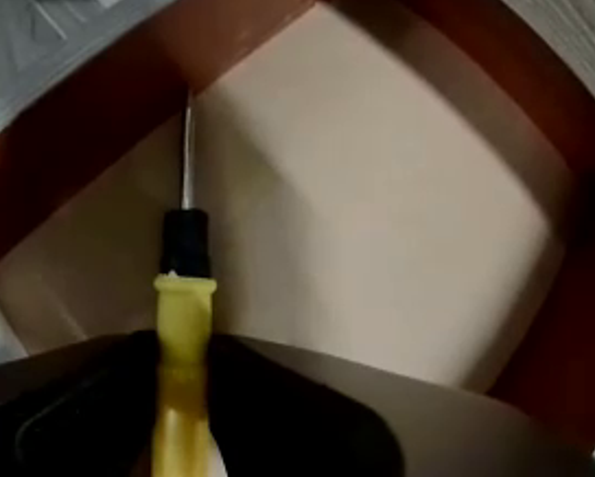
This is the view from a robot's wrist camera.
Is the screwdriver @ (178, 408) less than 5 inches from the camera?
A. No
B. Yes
B

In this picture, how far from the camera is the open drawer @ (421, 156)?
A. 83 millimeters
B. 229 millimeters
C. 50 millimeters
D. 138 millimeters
D

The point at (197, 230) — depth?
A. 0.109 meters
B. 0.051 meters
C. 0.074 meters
A

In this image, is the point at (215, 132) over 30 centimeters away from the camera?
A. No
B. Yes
A

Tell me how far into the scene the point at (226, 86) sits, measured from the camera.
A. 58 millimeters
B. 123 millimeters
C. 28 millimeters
B

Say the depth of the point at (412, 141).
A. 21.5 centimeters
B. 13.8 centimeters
B

